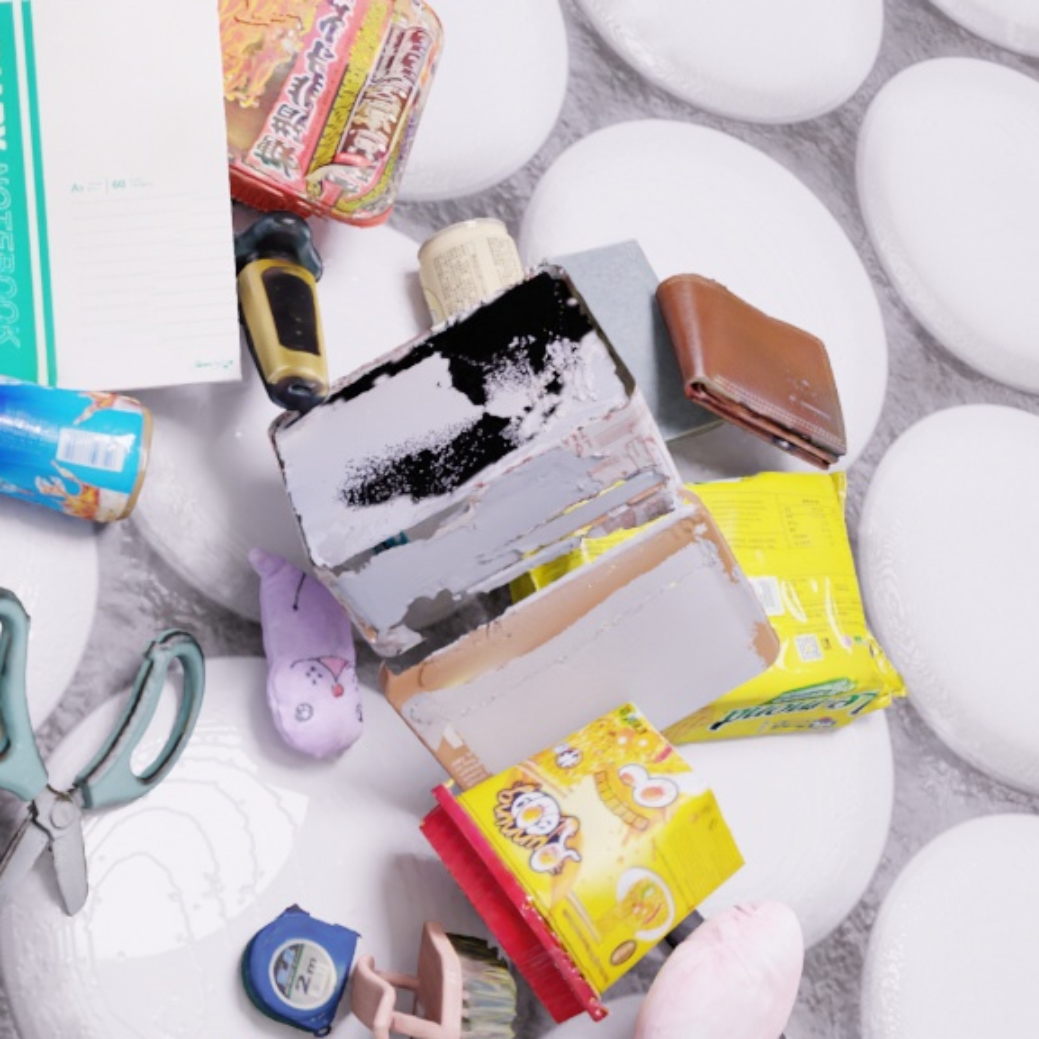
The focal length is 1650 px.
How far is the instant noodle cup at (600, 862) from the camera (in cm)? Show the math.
Opposite edges: (438, 788), (601, 1019)
True span parallel to the image plane ≈ 14.0 cm
Span in the image = √((601 − 438)² + (1019 − 788)²) = 283 px
Distance = focal length × true span / span in the image = 1650 × 14.0 / 283 = 81.6 cm
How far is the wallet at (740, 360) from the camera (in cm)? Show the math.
Opposite edges: (661, 282), (834, 465)
True span parallel to the image plane ≈ 15.0 cm
Span in the image = √((834 − 661)² + (465 − 282)²) = 252 px
Distance = focal length × true span / span in the image = 1650 × 15.0 / 252 = 98.2 cm
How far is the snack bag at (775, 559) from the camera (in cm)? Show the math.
Opposite edges: (511, 595), (845, 498)
True span parallel to the image plane ≈ 19.9 cm
Span in the image = √((845 − 511)² + (595 − 498)²) = 348 px
Distance = focal length × true span / span in the image = 1650 × 19.9 / 348 = 94.4 cm
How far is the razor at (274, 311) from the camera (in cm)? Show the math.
Opposite edges: (273, 212), (288, 411)
True span parallel to the image plane ≈ 10.5 cm
Span in the image = √((288 − 273)² + (411 − 212)²) = 200 px
Distance = focal length × true span / span in the image = 1650 × 10.5 / 200 = 86.6 cm
